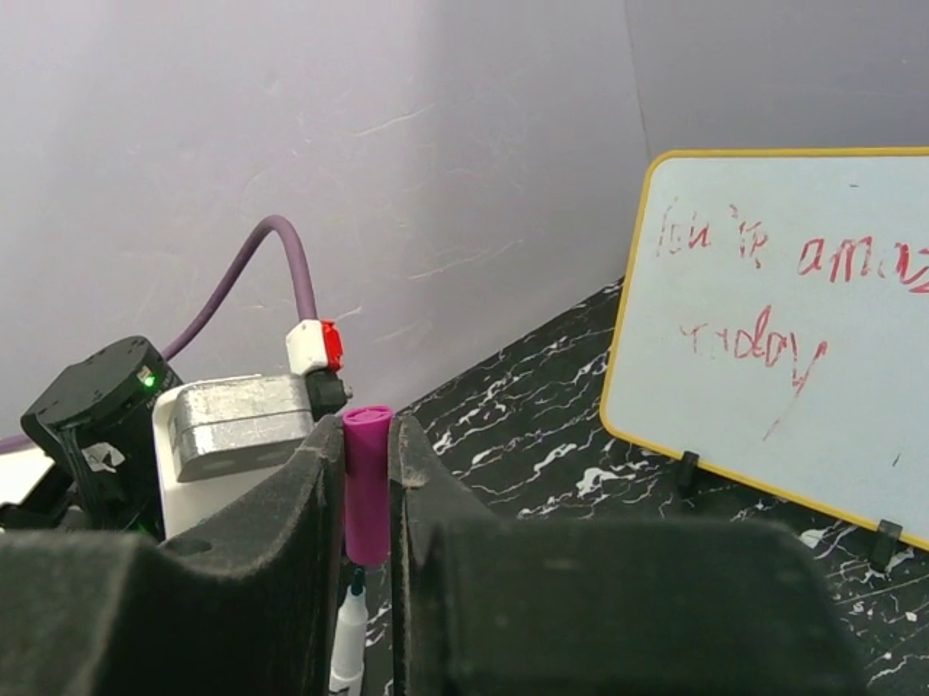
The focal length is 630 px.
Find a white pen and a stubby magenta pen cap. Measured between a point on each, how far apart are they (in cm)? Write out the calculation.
White pen: at (354, 615), depth ≈ 22.8 cm
Stubby magenta pen cap: at (366, 421), depth ≈ 14.3 cm
Difference across the image ≈ 8.0 cm
Depth difference = 22.8 − 14.3 = 8.5 cm
Straight-line distance = √(difference across the image² + depth difference²) = √(8.0² + 8.5²) = 11.7 cm
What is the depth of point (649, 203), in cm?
59.4
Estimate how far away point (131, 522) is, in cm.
30.1
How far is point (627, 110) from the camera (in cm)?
80.8
